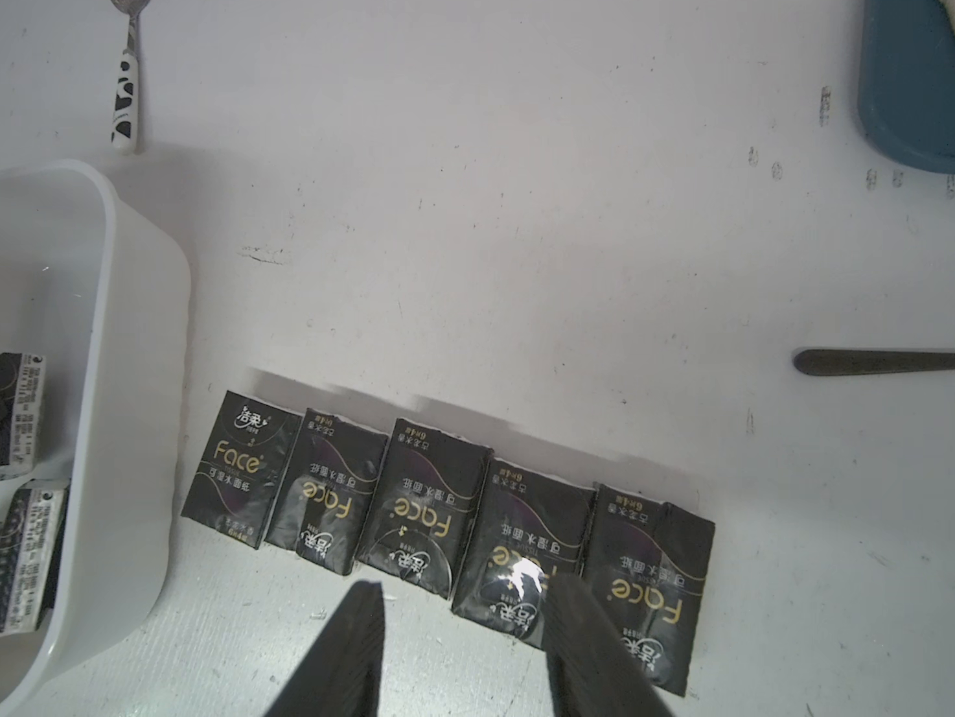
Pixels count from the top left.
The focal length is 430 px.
**Question:** Up or down in my own frame, to aim at the blue tray @ column 913, row 107?
**Answer:** up

**Question:** I'm aiming for the blue tray @ column 913, row 107: left or right from here?
**Answer:** right

**Question:** In the approach direction, what's the distance between the fingertips and the blue tray @ column 913, row 107?
**Answer:** about 0.158 metres

